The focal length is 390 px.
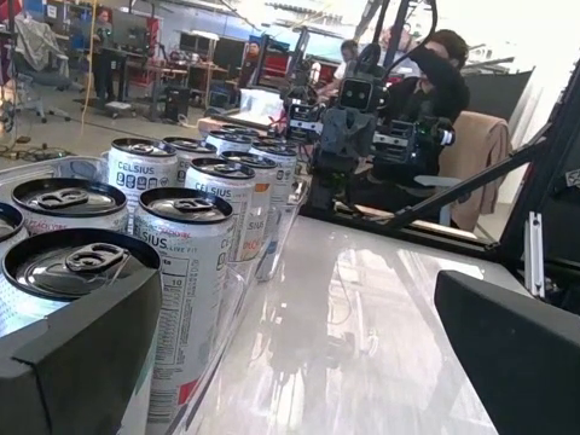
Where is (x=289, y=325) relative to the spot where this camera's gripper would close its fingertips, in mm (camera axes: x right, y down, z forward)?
(-5, 94, 304)

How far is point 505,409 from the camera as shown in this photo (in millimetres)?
84

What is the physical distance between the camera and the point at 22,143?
12.193 feet

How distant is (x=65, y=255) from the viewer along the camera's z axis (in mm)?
154

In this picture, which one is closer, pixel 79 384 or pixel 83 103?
pixel 79 384

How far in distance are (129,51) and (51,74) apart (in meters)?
0.926

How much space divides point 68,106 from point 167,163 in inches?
199.82

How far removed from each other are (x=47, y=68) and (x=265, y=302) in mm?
5077

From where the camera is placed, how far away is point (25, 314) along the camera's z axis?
127mm

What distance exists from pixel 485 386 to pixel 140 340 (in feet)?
0.262

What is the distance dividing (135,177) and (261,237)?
0.134 meters

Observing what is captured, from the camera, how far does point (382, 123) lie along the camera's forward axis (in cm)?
60.9

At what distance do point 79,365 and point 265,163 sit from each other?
32.6 cm

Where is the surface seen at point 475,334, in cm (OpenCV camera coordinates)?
(4.3, 2.7, 9.2)

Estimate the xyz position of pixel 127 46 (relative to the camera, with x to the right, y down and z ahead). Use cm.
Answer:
(-192.5, -202.1, 451.9)

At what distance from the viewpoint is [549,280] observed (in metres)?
0.773

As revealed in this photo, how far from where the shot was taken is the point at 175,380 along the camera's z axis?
0.239 metres

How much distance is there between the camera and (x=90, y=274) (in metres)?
0.145

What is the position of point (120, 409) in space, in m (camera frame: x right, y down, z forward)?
(-0.037, 0.042, 0.082)

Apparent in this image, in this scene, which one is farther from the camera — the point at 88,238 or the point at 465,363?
the point at 88,238

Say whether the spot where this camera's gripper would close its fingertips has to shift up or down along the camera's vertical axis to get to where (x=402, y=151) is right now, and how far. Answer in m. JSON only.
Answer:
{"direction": "up", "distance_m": 0.118}

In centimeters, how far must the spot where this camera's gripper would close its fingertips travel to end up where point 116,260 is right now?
8.9

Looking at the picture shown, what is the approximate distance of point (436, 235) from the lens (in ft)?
2.745

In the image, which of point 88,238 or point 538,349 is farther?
point 88,238

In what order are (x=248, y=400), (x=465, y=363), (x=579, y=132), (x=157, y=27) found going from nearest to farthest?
(x=465, y=363) → (x=248, y=400) → (x=579, y=132) → (x=157, y=27)

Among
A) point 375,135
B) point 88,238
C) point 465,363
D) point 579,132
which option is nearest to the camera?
point 465,363

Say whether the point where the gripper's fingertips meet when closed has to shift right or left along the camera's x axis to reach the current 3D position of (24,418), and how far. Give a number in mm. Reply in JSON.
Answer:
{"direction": "left", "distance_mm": 42}
